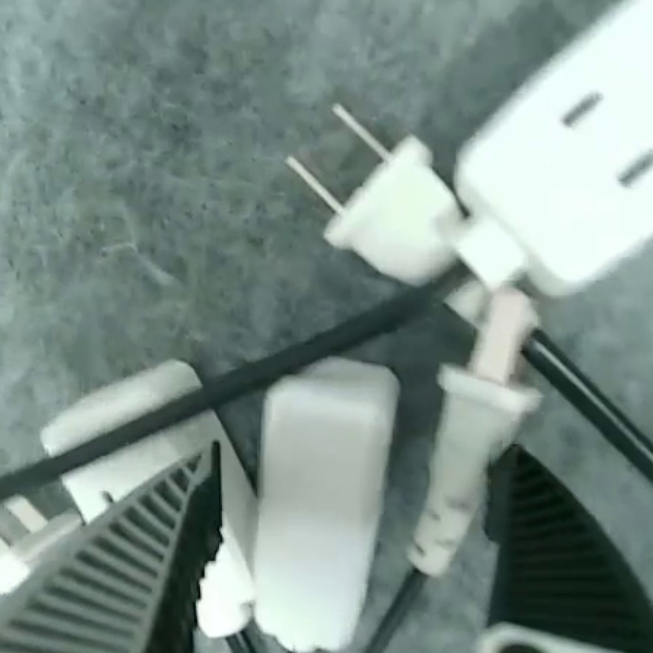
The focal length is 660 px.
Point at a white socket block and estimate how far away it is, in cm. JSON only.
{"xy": [329, 415], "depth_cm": 11.3}
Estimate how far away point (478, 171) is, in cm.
10.5
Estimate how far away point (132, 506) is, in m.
0.103
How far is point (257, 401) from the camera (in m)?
0.147
